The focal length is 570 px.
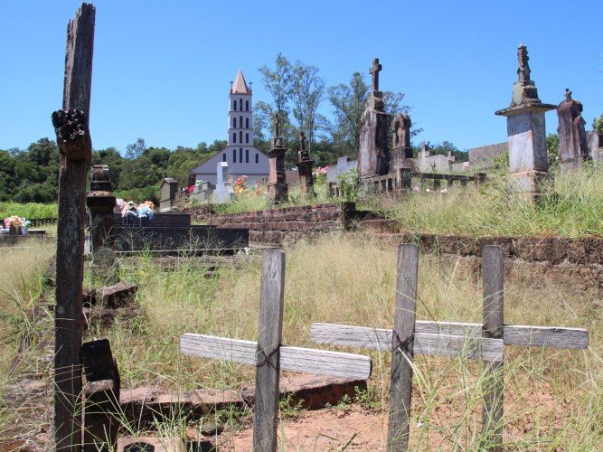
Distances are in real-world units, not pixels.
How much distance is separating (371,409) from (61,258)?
196 cm

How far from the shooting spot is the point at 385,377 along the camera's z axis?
3.66m

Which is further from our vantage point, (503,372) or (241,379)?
(241,379)

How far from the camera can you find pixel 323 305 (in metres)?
4.73

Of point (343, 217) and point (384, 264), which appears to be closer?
point (384, 264)

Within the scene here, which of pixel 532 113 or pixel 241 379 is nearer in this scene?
pixel 241 379

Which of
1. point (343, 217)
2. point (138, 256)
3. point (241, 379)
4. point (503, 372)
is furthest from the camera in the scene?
point (343, 217)

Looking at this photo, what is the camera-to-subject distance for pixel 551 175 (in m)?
7.34

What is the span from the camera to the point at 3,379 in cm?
275

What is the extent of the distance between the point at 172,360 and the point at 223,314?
2.42 feet

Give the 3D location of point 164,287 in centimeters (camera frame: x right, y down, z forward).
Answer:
(-128, 58, 541)

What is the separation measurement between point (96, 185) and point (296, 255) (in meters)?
2.73

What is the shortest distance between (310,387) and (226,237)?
6.08m

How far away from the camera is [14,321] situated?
3.25 metres

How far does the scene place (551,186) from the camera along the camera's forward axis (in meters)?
6.85

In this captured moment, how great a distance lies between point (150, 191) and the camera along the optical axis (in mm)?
66592

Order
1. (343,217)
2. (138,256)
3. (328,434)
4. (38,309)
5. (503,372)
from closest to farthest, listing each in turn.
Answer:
(503,372)
(328,434)
(38,309)
(138,256)
(343,217)

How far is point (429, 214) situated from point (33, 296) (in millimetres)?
4968

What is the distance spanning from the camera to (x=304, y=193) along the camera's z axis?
15.0 meters

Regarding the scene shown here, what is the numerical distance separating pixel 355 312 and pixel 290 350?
232 cm

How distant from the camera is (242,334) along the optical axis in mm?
4098

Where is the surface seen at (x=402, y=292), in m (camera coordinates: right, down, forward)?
(0.41, 0.27, 2.31)

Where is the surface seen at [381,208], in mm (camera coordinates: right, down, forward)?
(1409, -308, 10051)
